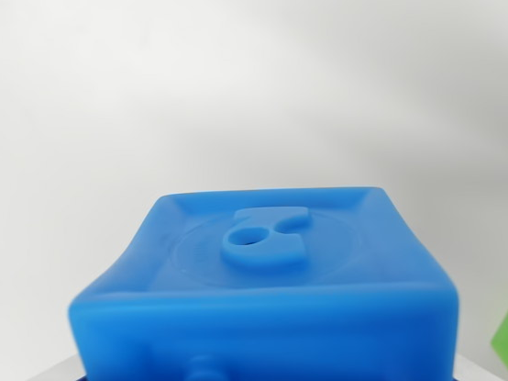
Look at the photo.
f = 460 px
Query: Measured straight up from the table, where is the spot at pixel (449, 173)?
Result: It's 0.000 m up.
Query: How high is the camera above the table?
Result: It's 0.258 m up.
